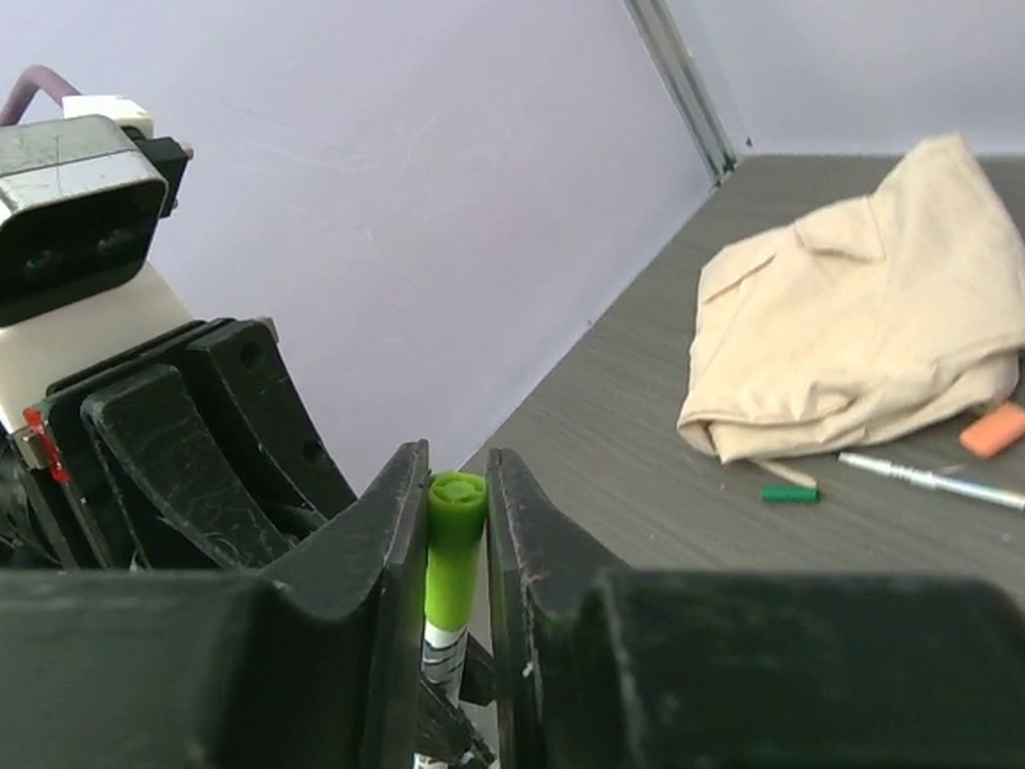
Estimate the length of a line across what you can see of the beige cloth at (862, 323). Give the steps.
True size ≈ 29.1 cm
Endpoints: (679, 421), (1021, 239)
Size in the image = sqrt((1021 - 679)^2 + (421 - 239)^2) = 387 px
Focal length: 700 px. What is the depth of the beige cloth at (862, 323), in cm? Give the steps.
Distance = focal length * true size / size in the image = 700 * 29.1 / 387 = 52.6 cm
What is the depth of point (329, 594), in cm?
7.1
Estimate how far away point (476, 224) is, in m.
0.813
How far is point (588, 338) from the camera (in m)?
0.835
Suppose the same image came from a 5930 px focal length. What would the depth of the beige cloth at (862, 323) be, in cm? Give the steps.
Distance = focal length * true size / size in the image = 5930 * 29.1 / 387 = 445.9 cm
